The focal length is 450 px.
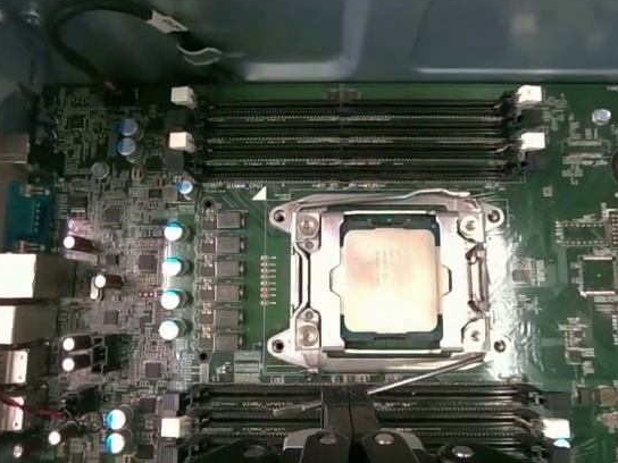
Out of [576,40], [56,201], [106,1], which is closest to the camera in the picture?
[106,1]

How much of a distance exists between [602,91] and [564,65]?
28mm

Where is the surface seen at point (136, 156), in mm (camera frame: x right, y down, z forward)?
(-77, -34, 202)

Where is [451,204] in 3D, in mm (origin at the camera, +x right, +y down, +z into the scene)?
(62, -12, 195)

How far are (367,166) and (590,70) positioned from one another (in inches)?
4.30

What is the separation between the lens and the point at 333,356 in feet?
0.620

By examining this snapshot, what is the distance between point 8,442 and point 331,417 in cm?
13.7

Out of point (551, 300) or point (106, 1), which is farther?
point (551, 300)

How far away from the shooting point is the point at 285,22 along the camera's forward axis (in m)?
0.169

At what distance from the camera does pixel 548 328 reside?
0.623 ft

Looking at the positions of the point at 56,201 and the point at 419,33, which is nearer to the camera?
the point at 419,33

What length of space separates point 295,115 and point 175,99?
0.052 m

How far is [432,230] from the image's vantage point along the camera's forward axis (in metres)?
0.192

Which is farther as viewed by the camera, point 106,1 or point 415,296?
point 415,296

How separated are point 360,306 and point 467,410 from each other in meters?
0.061

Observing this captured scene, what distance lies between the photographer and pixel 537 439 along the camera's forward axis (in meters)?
0.173

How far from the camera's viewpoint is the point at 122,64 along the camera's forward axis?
19.4cm

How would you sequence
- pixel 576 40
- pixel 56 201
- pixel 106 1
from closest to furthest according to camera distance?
pixel 106 1 < pixel 576 40 < pixel 56 201

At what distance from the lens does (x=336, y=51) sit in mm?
189

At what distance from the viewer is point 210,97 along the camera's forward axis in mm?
207

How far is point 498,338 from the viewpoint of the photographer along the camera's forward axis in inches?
7.42

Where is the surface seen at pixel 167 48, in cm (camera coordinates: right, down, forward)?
(-5.7, -7.5, 18.4)

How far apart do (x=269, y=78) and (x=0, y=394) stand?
0.172m
